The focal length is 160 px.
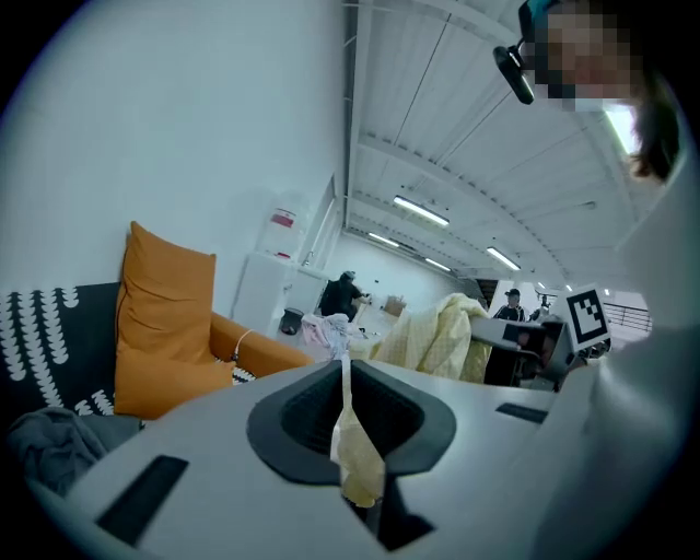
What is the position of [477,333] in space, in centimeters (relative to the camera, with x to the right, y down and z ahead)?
(14.8, 5.9, 15.4)

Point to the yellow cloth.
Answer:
[431, 343]

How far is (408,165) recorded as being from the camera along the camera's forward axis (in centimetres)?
198.2

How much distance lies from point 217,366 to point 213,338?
0.23 meters

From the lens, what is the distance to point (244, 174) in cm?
65.8

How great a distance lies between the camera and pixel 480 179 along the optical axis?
1.77 m

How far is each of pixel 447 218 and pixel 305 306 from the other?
134.70 inches

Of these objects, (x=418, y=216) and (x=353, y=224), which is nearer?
(x=418, y=216)

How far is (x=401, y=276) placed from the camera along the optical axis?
489.1 centimetres

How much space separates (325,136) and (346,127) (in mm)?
758

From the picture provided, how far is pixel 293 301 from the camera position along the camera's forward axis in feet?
6.52

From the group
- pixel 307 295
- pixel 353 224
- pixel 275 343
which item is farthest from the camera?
pixel 353 224

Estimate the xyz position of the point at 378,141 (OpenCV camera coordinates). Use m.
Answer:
(0.450, -1.956, 1.889)

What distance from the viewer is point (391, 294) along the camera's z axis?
16.068 ft

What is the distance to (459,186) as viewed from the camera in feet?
6.42

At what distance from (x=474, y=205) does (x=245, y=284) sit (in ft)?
11.45

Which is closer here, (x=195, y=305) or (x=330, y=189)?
(x=195, y=305)

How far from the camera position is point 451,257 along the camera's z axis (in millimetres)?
4607
